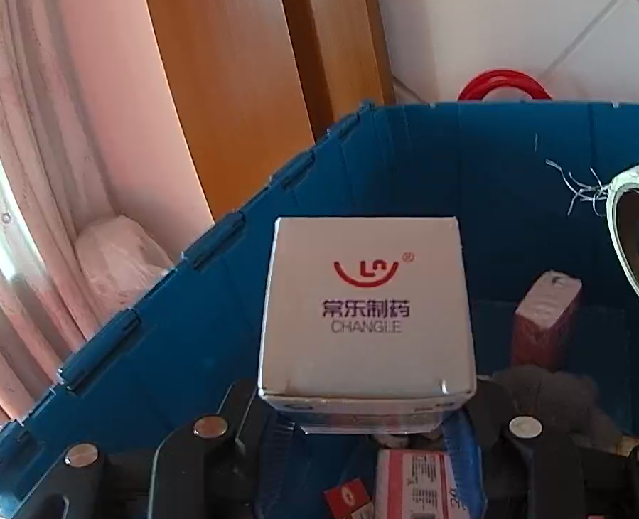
closer to viewer the point at column 326, row 458 vs the point at column 227, row 253: The point at column 227, row 253
distant one of the point at column 274, row 348, the point at column 551, row 13: The point at column 551, row 13
viewer distance to the point at column 230, row 306: 30 cm
depth reading for the point at column 494, row 85: 63 cm
straight-line distance the point at column 274, row 348 to the point at column 326, row 458: 37 cm
